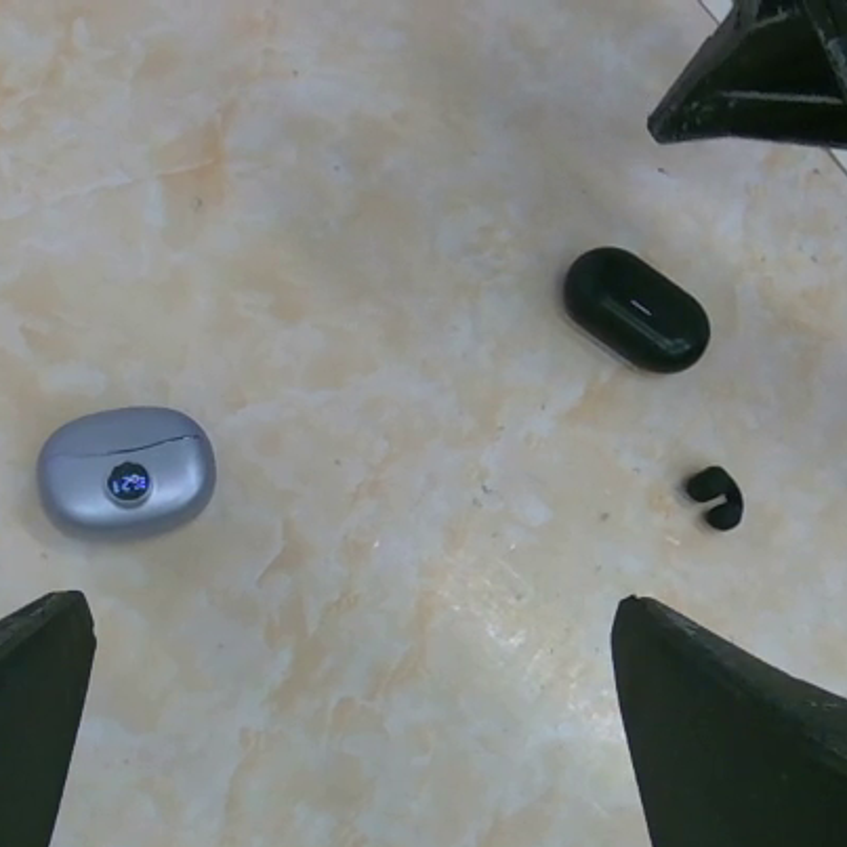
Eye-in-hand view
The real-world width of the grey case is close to 62 mm.
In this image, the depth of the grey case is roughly 325 mm.
